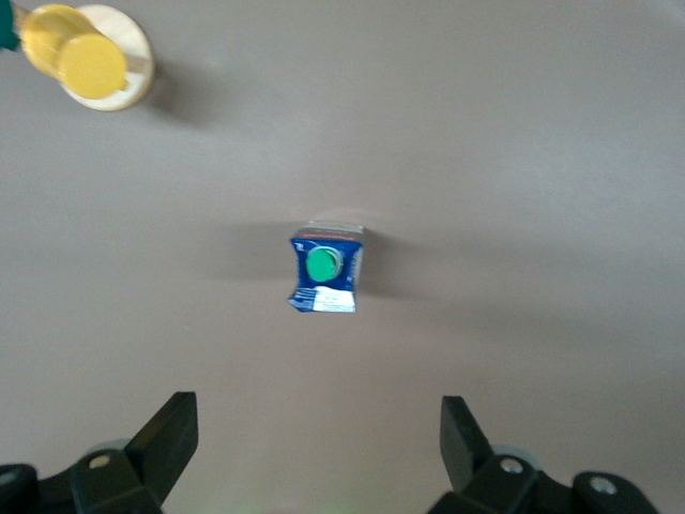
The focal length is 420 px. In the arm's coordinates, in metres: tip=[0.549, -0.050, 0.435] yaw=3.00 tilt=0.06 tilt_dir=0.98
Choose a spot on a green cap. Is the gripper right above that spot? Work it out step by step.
Green cap: pixel (324, 259)
Going straight down, the gripper lands at: (342, 289)
Error right in the image ~ -0.016 m
Error up in the image ~ 0.030 m
Image right, in the arm's axes = (cos(yaw), sin(yaw)) = (cos(3.00), sin(3.00)) = (-0.990, 0.141)
Image up, in the arm's axes = (-sin(yaw), cos(yaw)) = (-0.141, -0.990)
Move = error right * image right + error up * image up = -0.016 * (-0.990, 0.141) + 0.030 * (-0.141, -0.990) = (0.012, -0.032) m
Goal = tip + move = (0.549, -0.050) + (0.012, -0.032) = (0.561, -0.082) m
Length of the move = sqrt(0.012**2 + (-0.032)**2) = 0.034 m
Lined up (within 0.02 m)? 0.034 >= 0.02, so no
